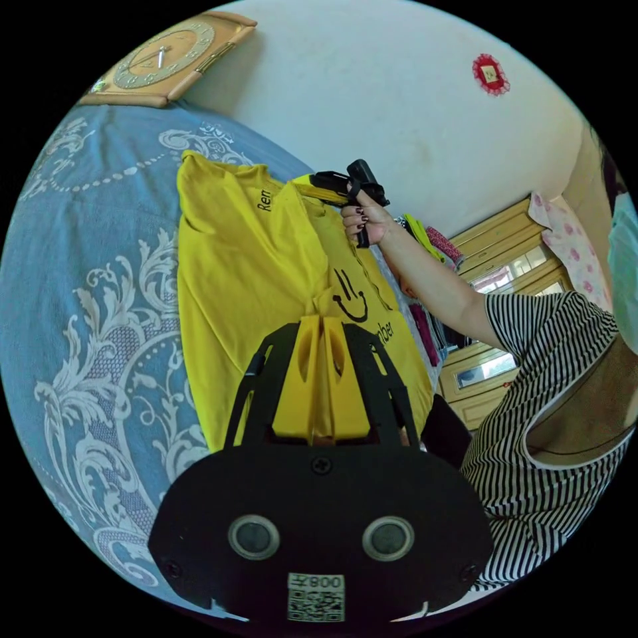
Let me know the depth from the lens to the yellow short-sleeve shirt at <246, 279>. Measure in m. It's about 0.285 m away.
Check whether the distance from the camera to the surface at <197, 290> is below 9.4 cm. no
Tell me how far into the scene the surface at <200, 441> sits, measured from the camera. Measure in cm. 15.6 cm, roughly.
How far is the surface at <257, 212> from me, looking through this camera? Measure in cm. 36.1 cm.
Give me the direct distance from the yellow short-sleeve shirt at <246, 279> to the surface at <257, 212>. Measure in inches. About 7.6 in.
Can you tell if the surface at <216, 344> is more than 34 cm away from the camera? no
